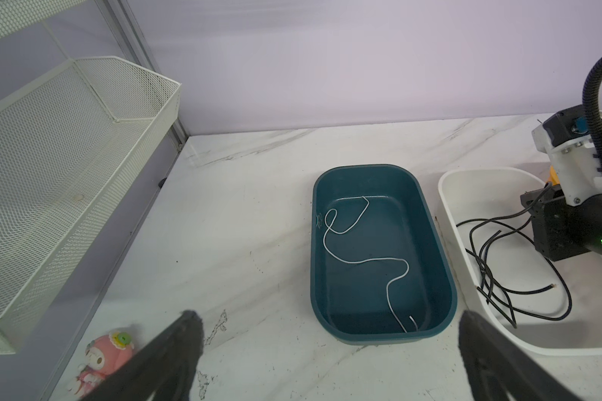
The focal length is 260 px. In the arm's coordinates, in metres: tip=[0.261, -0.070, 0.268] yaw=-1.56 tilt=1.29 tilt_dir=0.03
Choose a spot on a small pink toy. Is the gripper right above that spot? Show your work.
Small pink toy: at (110, 350)
Spot straight below the gripper: below the picture
Offset right in the picture: about -0.258 m
Offset up in the picture: about 0.058 m
Picture right, in the arm's axes = (cos(yaw), sin(yaw)) = (cos(-1.56), sin(-1.56)) = (0.011, -1.000)
Picture up, in the arm's axes = (-sin(yaw), cos(yaw)) = (1.000, 0.011)
Move = offset right * picture right + offset up * picture up = -0.258 * (0.011, -1.000) + 0.058 * (1.000, 0.011) = (0.055, 0.259) m
Goal = tip + move = (0.261, -0.070) + (0.055, 0.259) = (0.316, 0.189) m
Length of the move = sqrt(0.055^2 + 0.259^2) = 0.265 m
Lined up (within 0.02 m)? 0.265 >= 0.02, so no
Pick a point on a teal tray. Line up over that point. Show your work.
Teal tray: at (394, 231)
Spot straight below the gripper: below the picture
Offset right in the picture: about 0.089 m
Offset up in the picture: about 0.214 m
Picture right, in the arm's axes = (cos(yaw), sin(yaw)) = (cos(-1.56), sin(-1.56)) = (0.011, -1.000)
Picture up, in the arm's axes = (-sin(yaw), cos(yaw)) = (1.000, 0.011)
Move = offset right * picture right + offset up * picture up = 0.089 * (0.011, -1.000) + 0.214 * (1.000, 0.011) = (0.215, -0.087) m
Goal = tip + move = (0.261, -0.070) + (0.215, -0.087) = (0.476, -0.157) m
Length of the move = sqrt(0.215^2 + (-0.087)^2) = 0.232 m
Lined up to begin with (within 0.02 m)? 0.232 >= 0.02, so no
